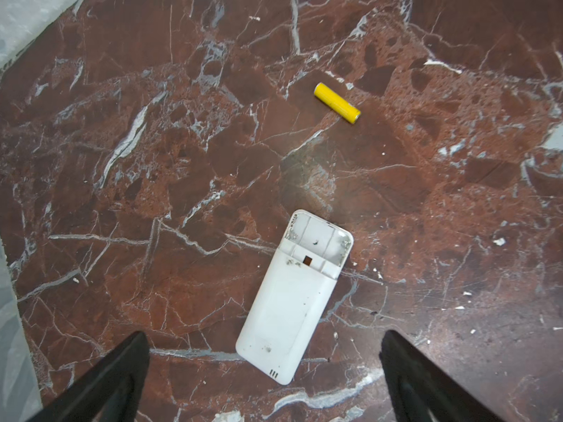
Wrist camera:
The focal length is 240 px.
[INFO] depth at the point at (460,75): 194 millimeters
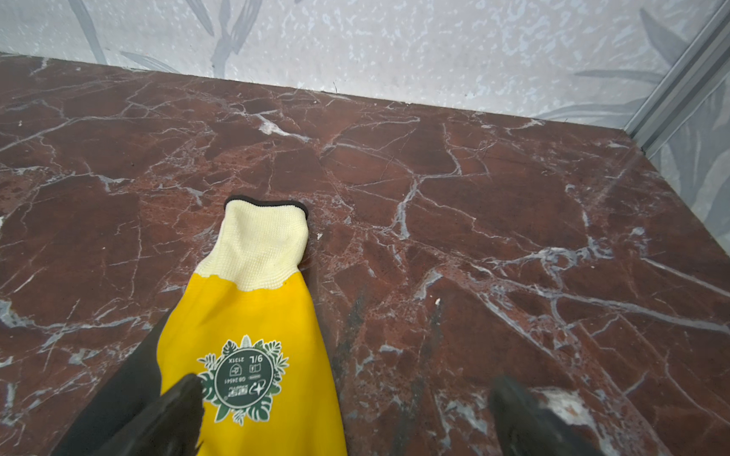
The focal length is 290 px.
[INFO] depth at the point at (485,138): 352 millimeters
